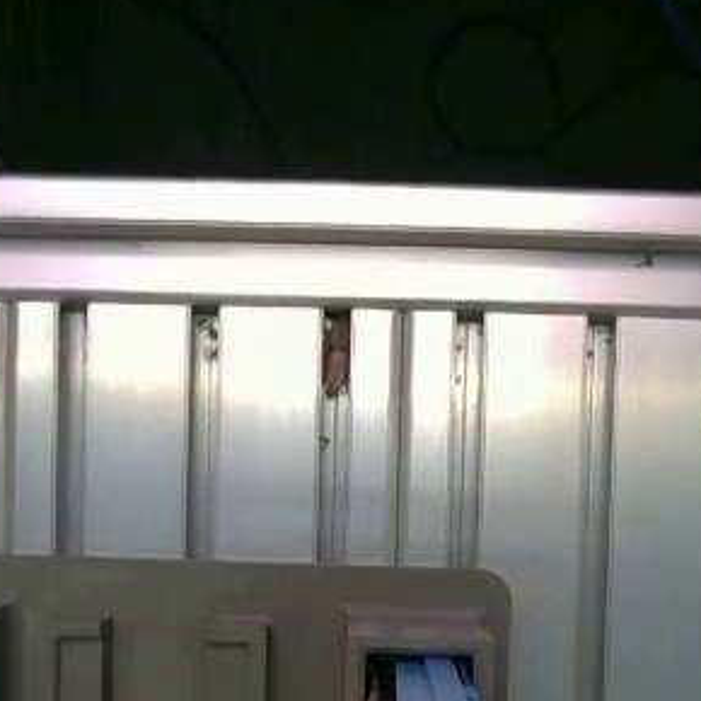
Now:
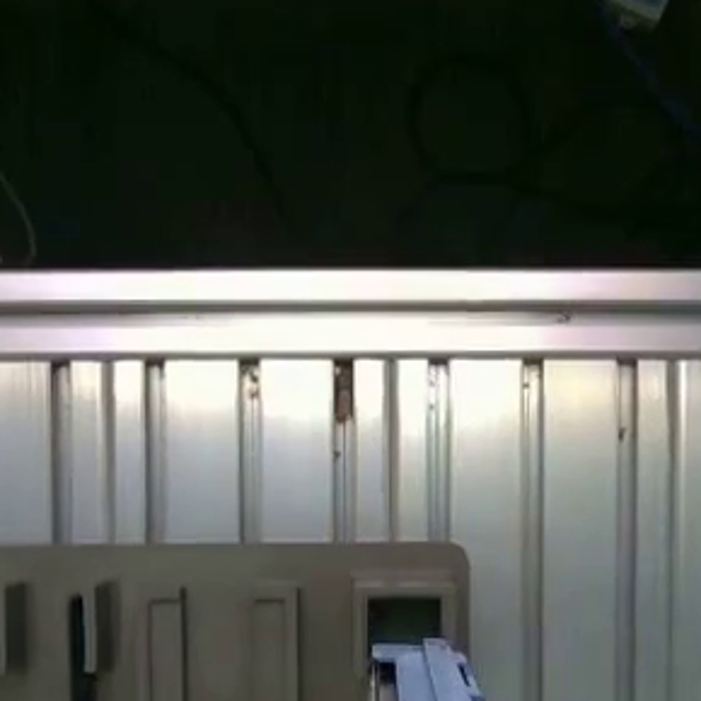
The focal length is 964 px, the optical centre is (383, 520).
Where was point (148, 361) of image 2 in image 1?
[65, 304]
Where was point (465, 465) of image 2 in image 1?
[502, 463]
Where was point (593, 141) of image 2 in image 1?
[629, 114]
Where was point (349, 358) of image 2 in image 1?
[345, 308]
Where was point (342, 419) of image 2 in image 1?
[332, 393]
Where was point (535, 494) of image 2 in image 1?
[599, 505]
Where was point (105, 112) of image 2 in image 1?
[92, 69]
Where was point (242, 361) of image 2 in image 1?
[196, 308]
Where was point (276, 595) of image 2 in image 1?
[237, 637]
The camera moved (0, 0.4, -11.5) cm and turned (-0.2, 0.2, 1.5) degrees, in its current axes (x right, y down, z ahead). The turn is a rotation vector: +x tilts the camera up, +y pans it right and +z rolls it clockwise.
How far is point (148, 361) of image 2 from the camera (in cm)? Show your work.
Match in image 1: (65, 304)
Lens distortion: small
Corrected for the turn = (65, 304) rotated by (0.2, -0.2, -1.5) degrees = (55, 309)
Shift in x = 55 - 148 = -93 px
Pixels from centre = 55 - 383 = -328 px
Depth = (focal length * move right - pixels from centre * move ahead) / shift = (964 * 0 - (-328) * (-11.5)) / (-93) = (0 - 3772) / (-93) = -3772 / (-93) = 40.6 cm
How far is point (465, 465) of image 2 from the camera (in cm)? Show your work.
Match in image 1: (502, 463)
Lens distortion: small
Corrected for the turn = (502, 463) rotated by (0.2, -0.2, -1.5) degrees = (497, 457)
Shift in x = 497 - 465 = 32 px
Pixels from centre = 497 - 383 = 114 px
Depth = (focal length * move right - pixels from centre * move ahead) / shift = (964 * 0 - 114 * (-11.5)) / 32 = (0 - (-1311)) / 32 = 1311 / 32 = 41.0 cm
